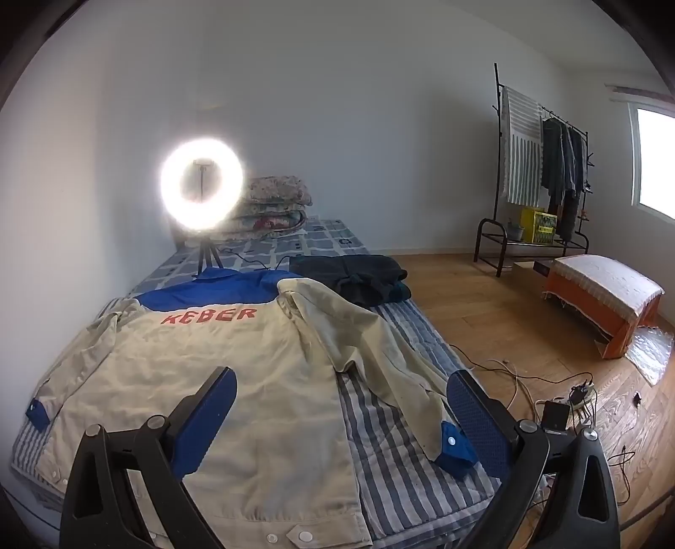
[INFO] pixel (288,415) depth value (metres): 0.34
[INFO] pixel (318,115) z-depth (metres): 1.50
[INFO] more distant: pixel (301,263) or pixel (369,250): pixel (369,250)
